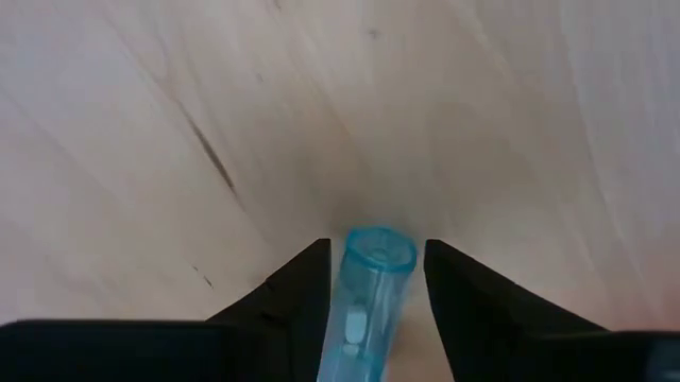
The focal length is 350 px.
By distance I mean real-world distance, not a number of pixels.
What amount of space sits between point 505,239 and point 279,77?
0.096 meters

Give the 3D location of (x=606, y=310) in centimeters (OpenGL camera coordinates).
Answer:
(10.0, -4.4, -13.0)

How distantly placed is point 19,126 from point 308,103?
0.358ft

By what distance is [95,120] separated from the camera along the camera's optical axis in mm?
122

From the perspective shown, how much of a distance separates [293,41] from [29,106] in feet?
0.329

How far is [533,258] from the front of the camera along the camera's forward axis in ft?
0.409

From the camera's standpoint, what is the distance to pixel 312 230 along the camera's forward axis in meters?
0.129

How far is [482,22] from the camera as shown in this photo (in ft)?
0.328

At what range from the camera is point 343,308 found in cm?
12.6

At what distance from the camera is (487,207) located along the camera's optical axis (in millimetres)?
119

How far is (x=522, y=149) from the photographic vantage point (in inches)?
4.39

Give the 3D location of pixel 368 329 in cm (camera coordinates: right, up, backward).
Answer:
(0.9, -5.0, -12.7)

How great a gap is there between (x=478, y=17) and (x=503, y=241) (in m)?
0.075

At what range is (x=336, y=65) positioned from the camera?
4.25 inches

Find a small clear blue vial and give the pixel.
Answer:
(364, 302)
